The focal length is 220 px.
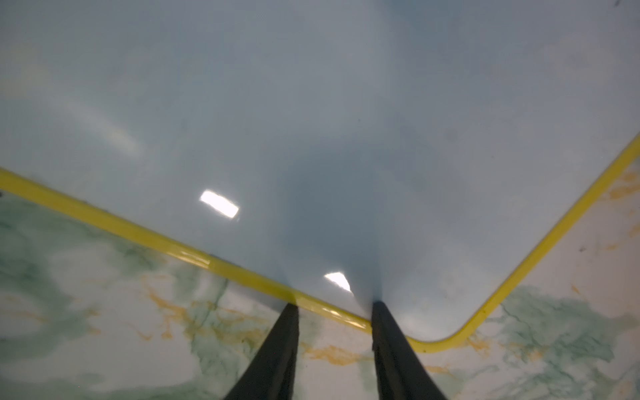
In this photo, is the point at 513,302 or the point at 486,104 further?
the point at 513,302

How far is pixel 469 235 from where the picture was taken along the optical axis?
0.092 metres

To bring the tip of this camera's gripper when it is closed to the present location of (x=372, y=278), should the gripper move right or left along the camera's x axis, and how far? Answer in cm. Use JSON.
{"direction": "right", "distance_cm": 1.8}

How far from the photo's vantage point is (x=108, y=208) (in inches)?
2.95

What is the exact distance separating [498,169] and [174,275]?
0.128m

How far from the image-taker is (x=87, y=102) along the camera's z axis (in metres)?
0.064

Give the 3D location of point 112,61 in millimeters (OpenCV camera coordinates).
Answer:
(-60, -33, 61)

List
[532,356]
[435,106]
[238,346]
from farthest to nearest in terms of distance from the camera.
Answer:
[532,356]
[238,346]
[435,106]

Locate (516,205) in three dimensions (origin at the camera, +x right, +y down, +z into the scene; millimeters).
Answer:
(75, 6, 90)

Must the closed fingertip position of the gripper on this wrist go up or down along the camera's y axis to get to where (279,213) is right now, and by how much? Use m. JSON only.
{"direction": "up", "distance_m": 0.042}

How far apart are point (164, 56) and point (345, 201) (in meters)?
0.068

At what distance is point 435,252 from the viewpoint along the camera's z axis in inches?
3.68

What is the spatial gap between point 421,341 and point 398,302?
0.028 meters

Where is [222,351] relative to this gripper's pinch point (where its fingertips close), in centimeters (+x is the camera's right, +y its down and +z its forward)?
(-4.8, 1.8, 0.6)

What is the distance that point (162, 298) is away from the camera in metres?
0.089

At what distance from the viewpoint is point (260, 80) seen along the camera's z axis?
2.61 inches

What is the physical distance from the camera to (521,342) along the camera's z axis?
119 millimetres

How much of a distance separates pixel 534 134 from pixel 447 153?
0.032m

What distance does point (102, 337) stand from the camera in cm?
9.2

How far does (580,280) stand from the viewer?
0.108m

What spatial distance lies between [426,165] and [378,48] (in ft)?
0.130

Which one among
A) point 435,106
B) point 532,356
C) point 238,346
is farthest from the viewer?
point 532,356

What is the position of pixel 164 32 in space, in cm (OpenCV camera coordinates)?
(-4.5, -4.0, 6.0)

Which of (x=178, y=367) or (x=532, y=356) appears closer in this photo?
(x=178, y=367)

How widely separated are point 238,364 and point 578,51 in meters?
0.174

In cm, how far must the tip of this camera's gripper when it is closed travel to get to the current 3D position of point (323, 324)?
1.0

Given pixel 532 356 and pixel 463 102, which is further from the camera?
pixel 532 356
